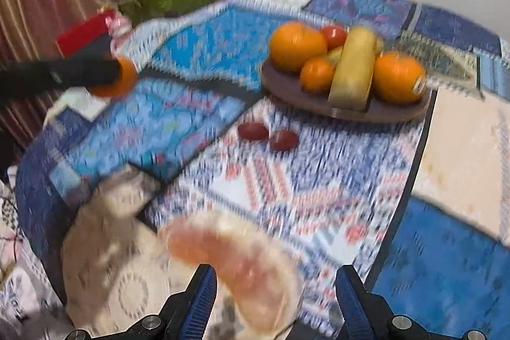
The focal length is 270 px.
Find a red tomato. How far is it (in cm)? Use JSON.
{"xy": [335, 34], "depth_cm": 27.5}
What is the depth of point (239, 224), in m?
0.16
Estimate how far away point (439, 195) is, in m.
0.20
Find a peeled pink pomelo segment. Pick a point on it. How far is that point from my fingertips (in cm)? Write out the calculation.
Where the fingertips would meet: pixel (276, 280), depth ≈ 12.9 cm
Peeled pink pomelo segment: pixel (261, 280), depth ≈ 14.9 cm
Forward = object depth − fingertip depth = 14.9 − 12.9 = 2.0 cm
Right of the fingertips ≈ -0.8 cm
Down from the fingertips ≈ 0.5 cm
Total distance = √(forward² + right² + down²) = √(2.0² + (-0.8)² + 0.5²) = 2.2 cm
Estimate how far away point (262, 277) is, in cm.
15.0
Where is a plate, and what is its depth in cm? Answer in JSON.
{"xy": [283, 84], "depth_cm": 26.5}
